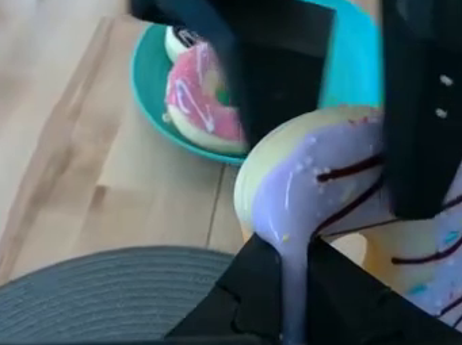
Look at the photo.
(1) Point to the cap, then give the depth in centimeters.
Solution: I'd need a view that shows the cap, and this one doesn't.
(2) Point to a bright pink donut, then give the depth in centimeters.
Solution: 207,99, 29 centimetres
